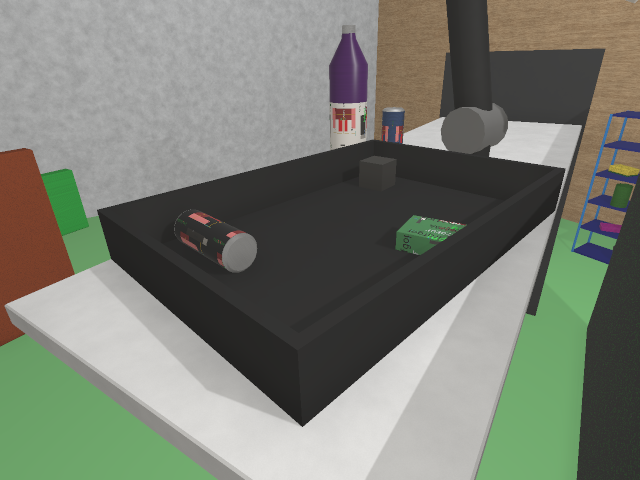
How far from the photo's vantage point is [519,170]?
683 mm

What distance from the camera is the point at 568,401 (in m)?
1.336

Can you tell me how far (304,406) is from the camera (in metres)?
0.289

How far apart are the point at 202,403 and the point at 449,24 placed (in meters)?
0.802

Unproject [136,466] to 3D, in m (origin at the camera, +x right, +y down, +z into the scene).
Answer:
(-0.549, 0.678, 1.162)

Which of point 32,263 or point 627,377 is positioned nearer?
point 627,377

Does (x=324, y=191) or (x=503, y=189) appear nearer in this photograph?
(x=503, y=189)

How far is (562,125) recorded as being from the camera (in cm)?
141.6

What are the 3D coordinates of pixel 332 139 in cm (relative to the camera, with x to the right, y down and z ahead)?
(3.0, -24.0, 92.7)

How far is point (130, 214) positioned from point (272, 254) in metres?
0.205

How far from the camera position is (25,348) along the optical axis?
5.426 ft

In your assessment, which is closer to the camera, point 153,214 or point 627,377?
point 153,214

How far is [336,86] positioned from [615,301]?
1087mm

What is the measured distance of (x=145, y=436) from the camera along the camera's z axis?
1.253m

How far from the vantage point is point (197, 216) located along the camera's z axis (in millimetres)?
541

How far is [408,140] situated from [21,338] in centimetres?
183.3

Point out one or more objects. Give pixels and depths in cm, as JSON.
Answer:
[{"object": "cube", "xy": [377, 173], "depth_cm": 77.4}, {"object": "bottle", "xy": [348, 92], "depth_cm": 86.0}, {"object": "can", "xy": [216, 240], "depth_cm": 48.8}, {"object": "box", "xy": [424, 234], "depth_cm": 52.5}]

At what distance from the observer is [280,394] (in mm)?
303
